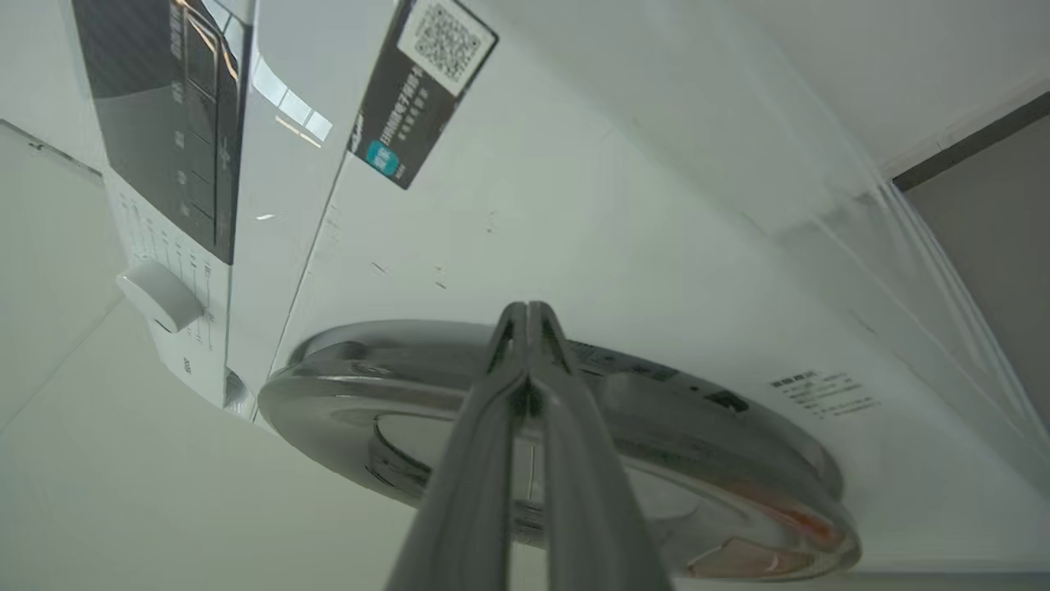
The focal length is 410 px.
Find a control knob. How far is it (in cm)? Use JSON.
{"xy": [160, 296], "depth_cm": 27.1}
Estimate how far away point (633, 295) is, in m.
0.174
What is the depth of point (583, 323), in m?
0.196
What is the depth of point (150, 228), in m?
0.238
